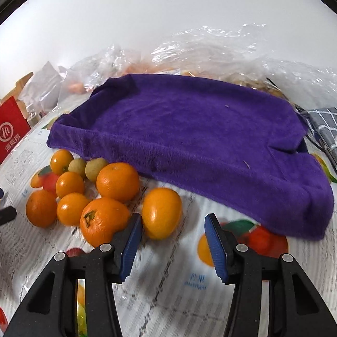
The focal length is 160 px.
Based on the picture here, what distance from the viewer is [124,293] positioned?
0.09 m

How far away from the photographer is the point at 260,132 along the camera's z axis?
19.5cm

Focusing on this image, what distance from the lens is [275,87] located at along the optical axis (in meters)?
0.24

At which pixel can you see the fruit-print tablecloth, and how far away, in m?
(170,298), 0.088 m

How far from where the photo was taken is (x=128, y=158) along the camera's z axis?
0.15 m

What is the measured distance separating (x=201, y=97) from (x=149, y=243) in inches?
9.92

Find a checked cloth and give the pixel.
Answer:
[331, 135]

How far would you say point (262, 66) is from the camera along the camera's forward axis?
0.21m

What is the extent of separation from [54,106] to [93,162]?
19.80 inches

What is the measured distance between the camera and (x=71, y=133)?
17.8cm

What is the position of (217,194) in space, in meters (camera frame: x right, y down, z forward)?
(0.042, 0.022, 0.133)

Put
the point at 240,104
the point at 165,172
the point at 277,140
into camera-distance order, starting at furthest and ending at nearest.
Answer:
the point at 240,104, the point at 277,140, the point at 165,172

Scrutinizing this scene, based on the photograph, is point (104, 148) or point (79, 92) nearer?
point (104, 148)

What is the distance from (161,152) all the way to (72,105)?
1.086 ft

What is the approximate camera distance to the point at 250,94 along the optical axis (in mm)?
231

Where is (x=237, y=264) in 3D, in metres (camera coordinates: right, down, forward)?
(0.033, 0.046, 0.061)

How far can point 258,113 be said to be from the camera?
0.23m

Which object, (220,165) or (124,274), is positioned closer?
(124,274)

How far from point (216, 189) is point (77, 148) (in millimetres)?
180

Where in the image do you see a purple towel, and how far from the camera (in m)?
[196, 135], 0.195 m
